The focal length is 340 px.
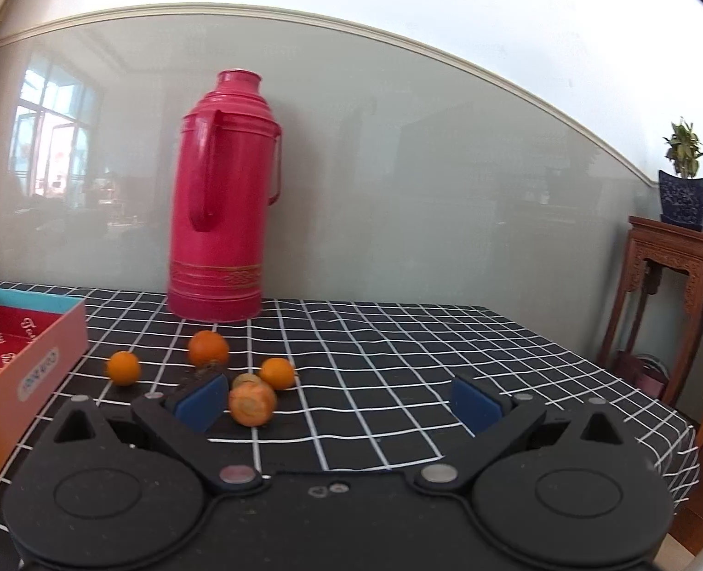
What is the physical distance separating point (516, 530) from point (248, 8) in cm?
73.1

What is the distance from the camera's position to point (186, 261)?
1.377ft

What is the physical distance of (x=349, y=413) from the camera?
0.932ft

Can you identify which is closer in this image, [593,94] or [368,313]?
[368,313]

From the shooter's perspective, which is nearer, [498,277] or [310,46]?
[310,46]

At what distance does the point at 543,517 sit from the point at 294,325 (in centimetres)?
44.5

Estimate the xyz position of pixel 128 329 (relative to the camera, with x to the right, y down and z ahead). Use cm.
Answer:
(-27.7, 5.3, 35.9)

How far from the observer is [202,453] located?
59 mm

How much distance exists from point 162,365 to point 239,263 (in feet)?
0.61

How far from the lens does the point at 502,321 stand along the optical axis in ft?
2.10

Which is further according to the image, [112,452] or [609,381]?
[609,381]

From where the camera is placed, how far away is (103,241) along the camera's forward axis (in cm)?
48.4

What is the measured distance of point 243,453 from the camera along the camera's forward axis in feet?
0.68

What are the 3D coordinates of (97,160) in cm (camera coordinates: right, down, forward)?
(-44.2, -22.5, 44.8)

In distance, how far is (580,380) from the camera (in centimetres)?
38.8

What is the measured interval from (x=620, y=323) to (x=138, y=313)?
136.0 cm

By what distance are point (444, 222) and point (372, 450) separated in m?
0.54

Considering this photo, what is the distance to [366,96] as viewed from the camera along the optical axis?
57.4cm

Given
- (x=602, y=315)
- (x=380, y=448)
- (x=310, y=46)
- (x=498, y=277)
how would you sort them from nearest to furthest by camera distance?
1. (x=380, y=448)
2. (x=310, y=46)
3. (x=498, y=277)
4. (x=602, y=315)

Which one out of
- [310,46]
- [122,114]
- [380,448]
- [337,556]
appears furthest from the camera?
[310,46]

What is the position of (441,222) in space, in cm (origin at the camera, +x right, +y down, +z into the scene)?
(18.3, -12.9, 67.6)

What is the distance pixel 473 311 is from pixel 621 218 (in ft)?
2.55

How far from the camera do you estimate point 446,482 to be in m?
0.05
